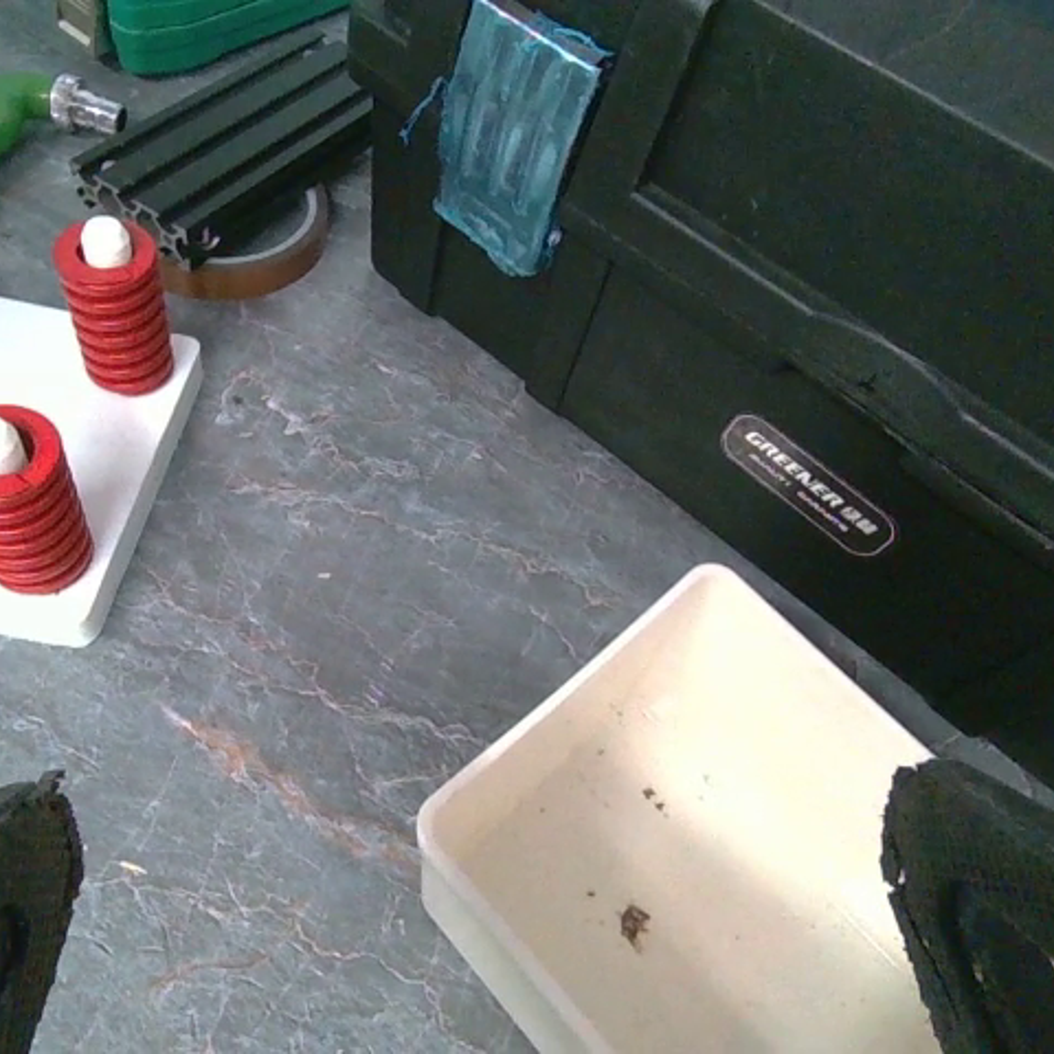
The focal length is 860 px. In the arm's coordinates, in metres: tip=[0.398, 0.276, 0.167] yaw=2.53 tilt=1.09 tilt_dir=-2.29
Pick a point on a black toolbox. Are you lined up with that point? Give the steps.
Black toolbox: at (806, 264)
Going straight down, the gripper lands at: (345, 984)
Offset right in the picture ~ 0.098 m
Offset up in the picture ~ 0.157 m
Picture right, in the arm's axes = (cos(yaw), sin(yaw)) = (cos(2.53), sin(2.53)) = (-0.819, 0.574)
Picture up, in the arm's axes = (-sin(yaw), cos(yaw)) = (-0.574, -0.819)
Move = offset right * picture right + offset up * picture up = 0.098 * (-0.819, 0.574) + 0.157 * (-0.574, -0.819) = (-0.170, -0.072) m
Target = tip + move = (0.398, 0.276) + (-0.170, -0.072) = (0.228, 0.204) m
Length of the move = sqrt((-0.170)**2 + (-0.072)**2) = 0.185 m
Lined up (within 0.02 m)? 0.185 >= 0.02, so no
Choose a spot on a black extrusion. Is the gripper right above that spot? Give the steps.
Black extrusion: at (225, 143)
Going straight down, the gripper lands at: (345, 984)
Offset right in the picture ~ -0.076 m
Offset up in the picture ~ 0.293 m
Picture right, in the arm's axes = (cos(yaw), sin(yaw)) = (cos(2.53), sin(2.53)) = (-0.819, 0.574)
Picture up, in the arm's axes = (-sin(yaw), cos(yaw)) = (-0.574, -0.819)
Move = offset right * picture right + offset up * picture up = -0.076 * (-0.819, 0.574) + 0.293 * (-0.574, -0.819) = (-0.106, -0.284) m
Target = tip + move = (0.398, 0.276) + (-0.106, -0.284) = (0.292, -0.008) m
Length of the move = sqrt((-0.106)**2 + (-0.284)**2) = 0.303 m
Lined up (within 0.02 m)? 0.303 >= 0.02, so no
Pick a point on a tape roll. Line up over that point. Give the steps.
Tape roll: at (247, 244)
Going straight down, the gripper lands at: (345, 984)
Offset right in the picture ~ -0.062 m
Offset up in the picture ~ 0.262 m
Picture right, in the arm's axes = (cos(yaw), sin(yaw)) = (cos(2.53), sin(2.53)) = (-0.819, 0.574)
Picture up, in the arm's axes = (-sin(yaw), cos(yaw)) = (-0.574, -0.819)
Move = offset right * picture right + offset up * picture up = -0.062 * (-0.819, 0.574) + 0.262 * (-0.574, -0.819) = (-0.100, -0.250) m
Target = tip + move = (0.398, 0.276) + (-0.100, -0.250) = (0.298, 0.026) m
Length of the move = sqrt((-0.100)**2 + (-0.250)**2) = 0.269 m
Lined up already (within 0.02 m)? 0.269 >= 0.02, so no
